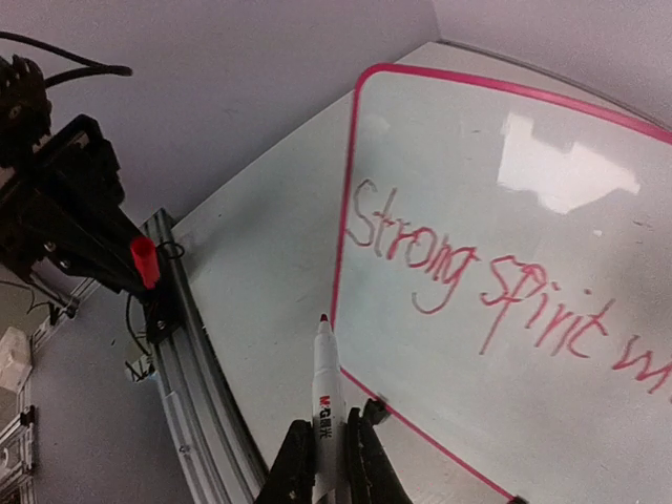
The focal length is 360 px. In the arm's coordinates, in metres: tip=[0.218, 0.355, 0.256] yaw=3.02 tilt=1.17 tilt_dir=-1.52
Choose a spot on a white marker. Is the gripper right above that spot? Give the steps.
White marker: at (327, 404)
Spot straight below the gripper: (336, 433)
Error right in the image ≈ -0.001 m
Error up in the image ≈ 0.008 m
Image right, in the arm's axes = (cos(yaw), sin(yaw)) = (cos(3.02), sin(3.02)) = (-0.993, 0.121)
Image up, in the arm's axes = (-sin(yaw), cos(yaw)) = (-0.121, -0.993)
Move = error right × image right + error up × image up = -0.001 × (-0.993, 0.121) + 0.008 × (-0.121, -0.993) = (0.000, -0.008) m
New position = tip + move = (0.218, 0.355) + (0.000, -0.008) = (0.218, 0.347) m
Length of the move = √(0.000² + (-0.008)²) = 0.008 m
Lined up (within 0.02 m)? 0.008 < 0.02, so yes
